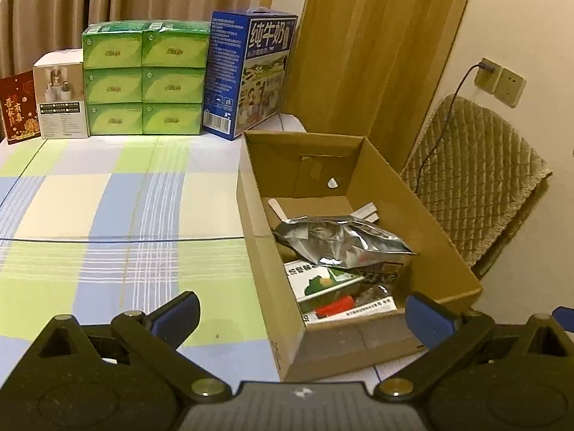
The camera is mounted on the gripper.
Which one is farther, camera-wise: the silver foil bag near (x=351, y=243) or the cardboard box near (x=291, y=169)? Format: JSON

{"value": "cardboard box"}

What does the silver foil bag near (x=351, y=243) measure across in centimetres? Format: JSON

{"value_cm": 6.6}

